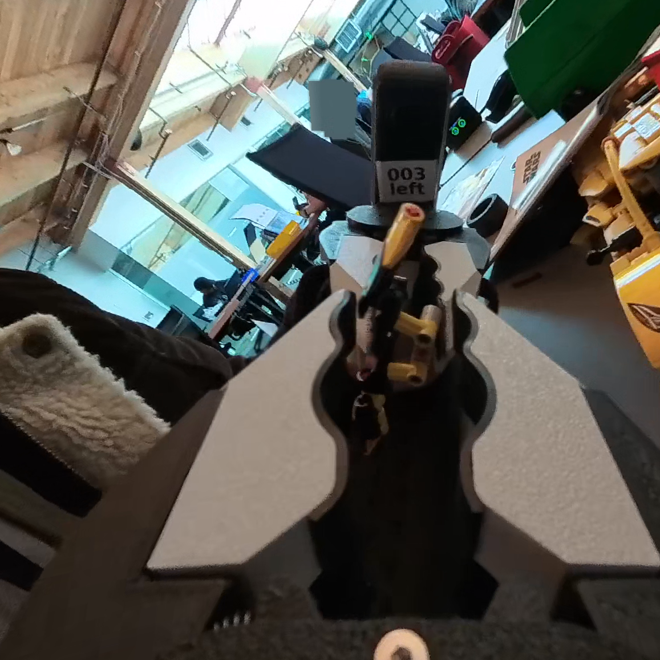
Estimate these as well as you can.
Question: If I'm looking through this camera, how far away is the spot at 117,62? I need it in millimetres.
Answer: Estimated at 5419 mm.

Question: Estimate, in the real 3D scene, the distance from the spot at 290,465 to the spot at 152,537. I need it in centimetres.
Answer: 2.2 cm

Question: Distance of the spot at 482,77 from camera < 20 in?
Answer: Nope

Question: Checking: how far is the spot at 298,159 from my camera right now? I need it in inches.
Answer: The camera is 48.7 in from the spot at 298,159.

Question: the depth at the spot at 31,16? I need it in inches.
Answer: Looks like 171.0 in.

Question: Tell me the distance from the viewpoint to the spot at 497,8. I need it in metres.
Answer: 2.834 m.

